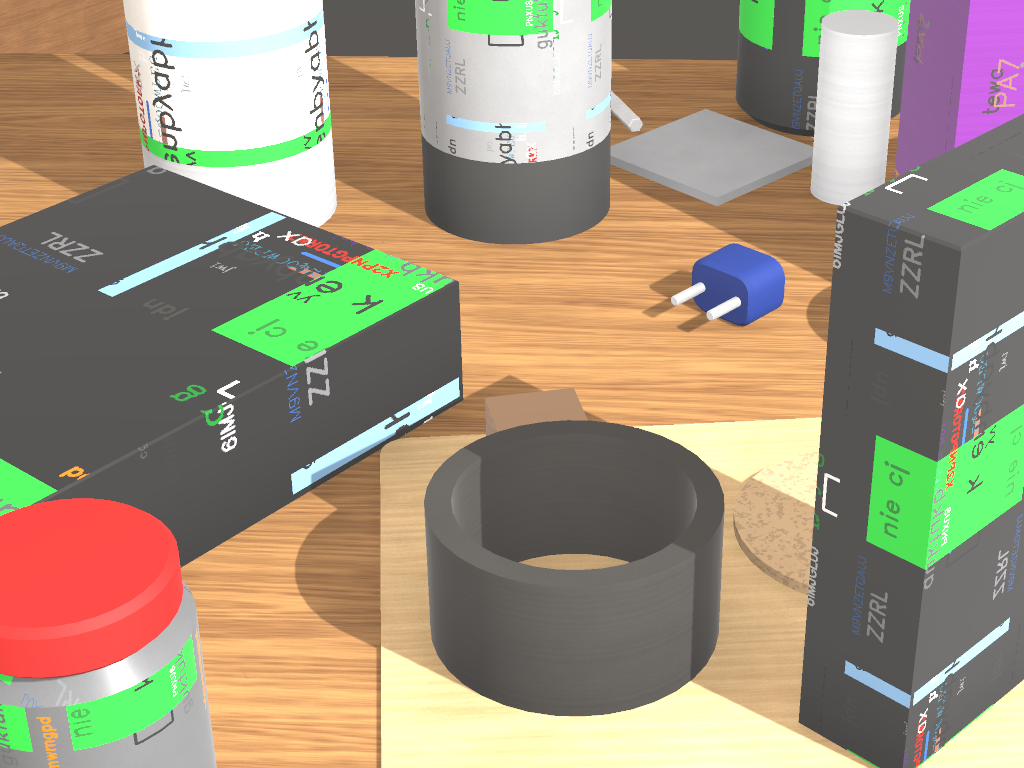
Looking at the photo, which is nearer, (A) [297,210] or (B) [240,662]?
(B) [240,662]

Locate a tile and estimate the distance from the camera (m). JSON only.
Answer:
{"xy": [711, 156], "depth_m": 0.917}

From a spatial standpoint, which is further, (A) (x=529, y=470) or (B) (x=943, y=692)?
(A) (x=529, y=470)

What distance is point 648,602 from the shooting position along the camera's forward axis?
21.45 inches

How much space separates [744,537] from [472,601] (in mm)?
121

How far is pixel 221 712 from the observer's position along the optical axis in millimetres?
567

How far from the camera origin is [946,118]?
2.409 feet

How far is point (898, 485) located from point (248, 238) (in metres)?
0.33

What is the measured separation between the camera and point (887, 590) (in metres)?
0.51

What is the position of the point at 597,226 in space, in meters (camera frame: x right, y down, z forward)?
(0.040, -0.073, 0.861)

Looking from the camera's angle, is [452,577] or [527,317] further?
[527,317]

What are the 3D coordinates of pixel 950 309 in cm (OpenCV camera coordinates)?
(10.7, -1.8, 45.6)

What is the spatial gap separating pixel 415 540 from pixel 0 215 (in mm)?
347

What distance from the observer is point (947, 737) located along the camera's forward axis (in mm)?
544

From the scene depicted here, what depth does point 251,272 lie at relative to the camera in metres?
0.71

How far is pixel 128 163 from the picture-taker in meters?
0.94

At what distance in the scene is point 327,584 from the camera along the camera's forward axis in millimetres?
623

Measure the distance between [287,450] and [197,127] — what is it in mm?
222

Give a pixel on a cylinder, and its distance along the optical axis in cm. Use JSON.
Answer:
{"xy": [853, 104], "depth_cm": 85.0}
